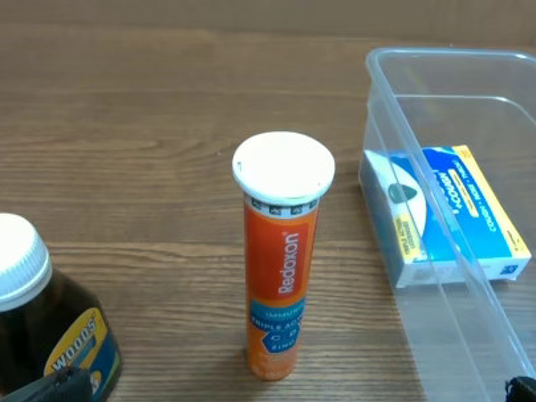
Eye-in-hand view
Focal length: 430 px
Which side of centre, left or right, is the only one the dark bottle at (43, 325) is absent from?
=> right
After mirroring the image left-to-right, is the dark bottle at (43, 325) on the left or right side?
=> right
